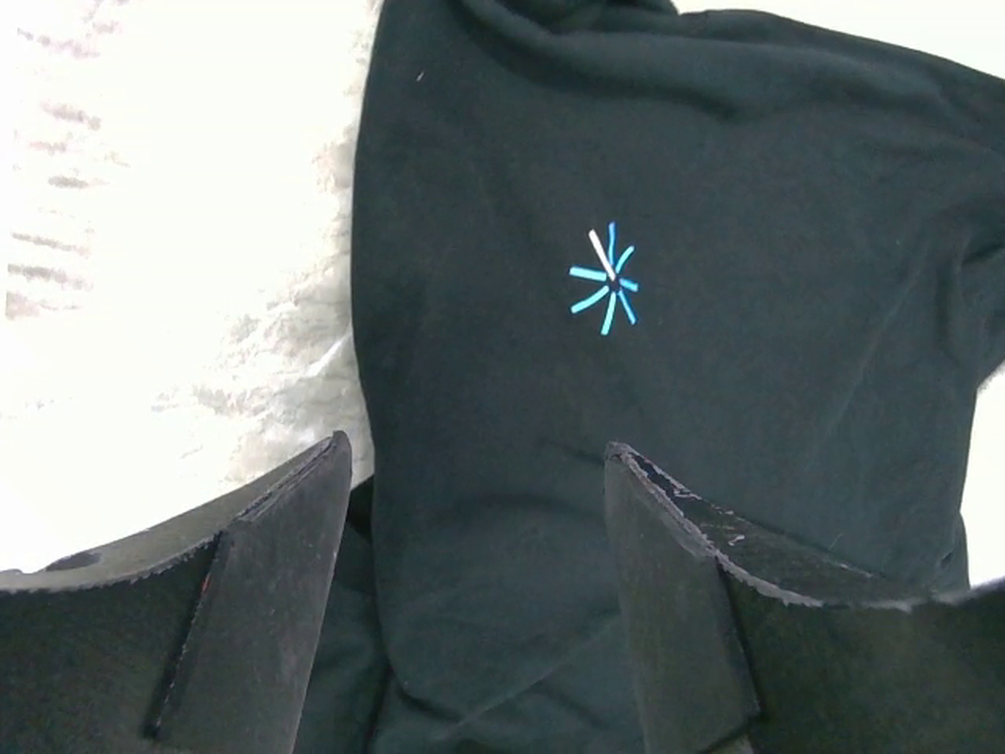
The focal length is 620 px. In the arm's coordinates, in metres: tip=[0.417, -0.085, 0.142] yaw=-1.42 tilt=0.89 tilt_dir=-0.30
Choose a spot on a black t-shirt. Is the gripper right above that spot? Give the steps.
Black t-shirt: at (702, 239)
Going straight down, the gripper lands at: (345, 393)
Error right in the image ≈ 0.193 m
Error up in the image ≈ 0.076 m
Image right, in the arm's axes = (cos(yaw), sin(yaw)) = (cos(-1.42), sin(-1.42)) = (0.150, -0.989)
Image up, in the arm's axes = (-sin(yaw), cos(yaw)) = (0.989, 0.150)
Move = error right * image right + error up * image up = 0.193 * (0.150, -0.989) + 0.076 * (0.989, 0.150) = (0.104, -0.179) m
Goal = tip + move = (0.417, -0.085) + (0.104, -0.179) = (0.521, -0.264) m
Distance to move = sqrt(0.104^2 + (-0.179)^2) = 0.207 m
Lined up (within 0.02 m)? 0.207 >= 0.02, so no
